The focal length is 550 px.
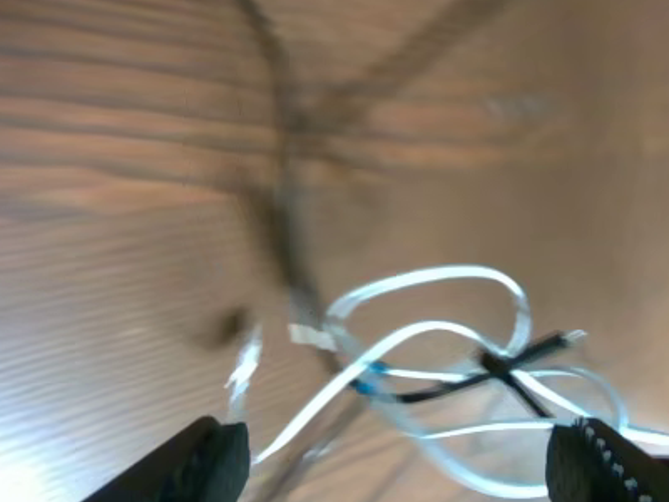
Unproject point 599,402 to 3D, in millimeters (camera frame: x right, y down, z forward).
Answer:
(282, 161, 546)

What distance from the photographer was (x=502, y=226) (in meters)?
0.411

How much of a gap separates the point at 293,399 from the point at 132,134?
0.521 ft

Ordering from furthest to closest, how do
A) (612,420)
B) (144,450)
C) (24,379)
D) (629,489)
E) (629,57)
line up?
(612,420) > (629,57) > (144,450) > (24,379) > (629,489)

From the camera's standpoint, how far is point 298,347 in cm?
30.5

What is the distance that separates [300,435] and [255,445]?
29mm

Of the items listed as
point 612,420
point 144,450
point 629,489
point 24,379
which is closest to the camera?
point 629,489

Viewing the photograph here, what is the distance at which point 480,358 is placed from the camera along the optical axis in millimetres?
409

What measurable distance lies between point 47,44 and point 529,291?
369 mm

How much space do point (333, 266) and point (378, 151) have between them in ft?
0.247

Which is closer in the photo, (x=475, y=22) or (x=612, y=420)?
(x=475, y=22)

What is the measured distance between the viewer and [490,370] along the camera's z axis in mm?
418

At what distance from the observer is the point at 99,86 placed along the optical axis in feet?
0.769

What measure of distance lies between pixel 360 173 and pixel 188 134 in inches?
4.07

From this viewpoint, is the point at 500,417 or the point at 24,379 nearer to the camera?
the point at 24,379

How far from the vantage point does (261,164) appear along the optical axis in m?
0.282

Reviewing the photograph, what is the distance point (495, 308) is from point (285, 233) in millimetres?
203

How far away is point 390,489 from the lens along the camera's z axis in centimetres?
36.0

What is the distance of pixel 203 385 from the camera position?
0.274 m

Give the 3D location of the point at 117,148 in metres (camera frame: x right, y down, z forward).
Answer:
(-0.090, -0.043, 0.241)

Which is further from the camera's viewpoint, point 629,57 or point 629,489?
point 629,57

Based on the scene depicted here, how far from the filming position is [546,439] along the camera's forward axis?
0.482 meters

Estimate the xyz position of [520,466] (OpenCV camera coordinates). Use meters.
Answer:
(0.164, 0.190, 0.460)
